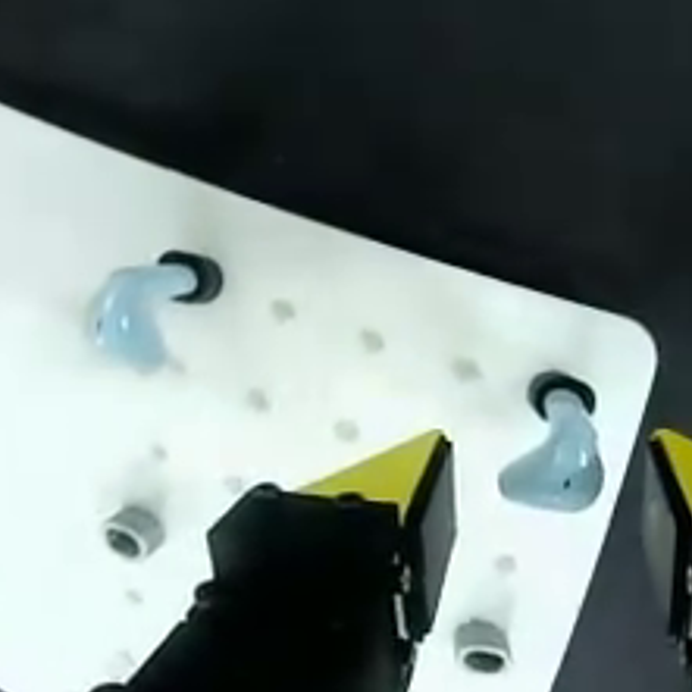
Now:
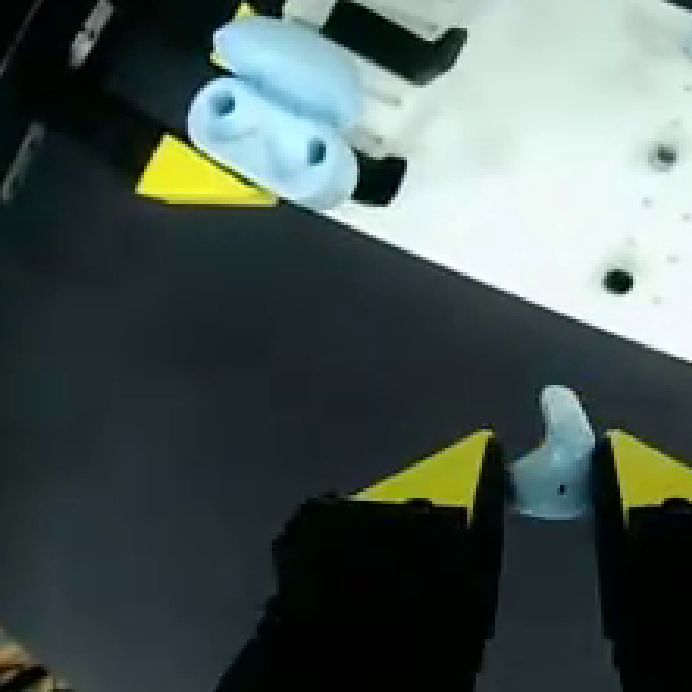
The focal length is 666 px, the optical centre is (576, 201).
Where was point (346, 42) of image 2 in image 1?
out of view
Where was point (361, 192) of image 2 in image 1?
out of view
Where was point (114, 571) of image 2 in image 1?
out of view
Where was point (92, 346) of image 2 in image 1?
out of view
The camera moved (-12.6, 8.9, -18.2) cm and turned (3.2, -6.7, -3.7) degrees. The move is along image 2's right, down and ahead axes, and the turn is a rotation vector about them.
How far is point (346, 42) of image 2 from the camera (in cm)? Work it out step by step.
Match in image 1: out of view, so can't triangulate
Depth by eye: about 27.6 cm
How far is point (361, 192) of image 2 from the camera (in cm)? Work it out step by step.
Match in image 1: out of view, so can't triangulate
Depth by eye: about 26.2 cm
